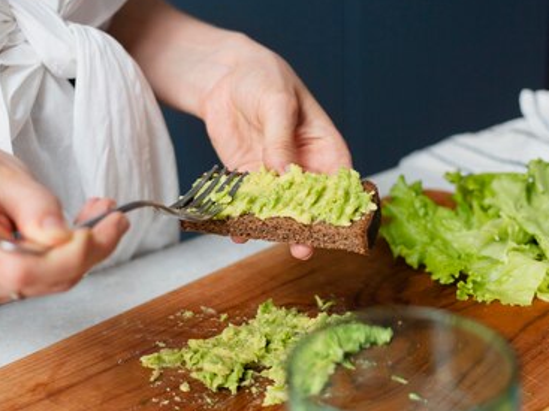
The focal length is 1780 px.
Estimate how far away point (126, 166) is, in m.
1.287
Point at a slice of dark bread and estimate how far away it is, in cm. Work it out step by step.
Position in the image: (301, 230)
Endpoints: (181, 227), (377, 229)
Size in pixels = sqrt((377 - 181)^2 + (229 - 227)^2) = 196 px
Physical size ≈ 12.5 cm
Depth = focal length * physical size / size in pixels = 1780 * 12.5 / 196 = 113.5 cm
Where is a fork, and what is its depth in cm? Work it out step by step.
Position in the image: (177, 209)
Endpoints: (3, 248), (240, 183)
Size in pixels = sqrt((240 - 3)^2 + (248 - 183)^2) = 246 px
Physical size ≈ 16.0 cm
Depth = focal length * physical size / size in pixels = 1780 * 16.0 / 246 = 115.8 cm
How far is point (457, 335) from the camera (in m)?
0.904
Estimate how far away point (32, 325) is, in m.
1.175
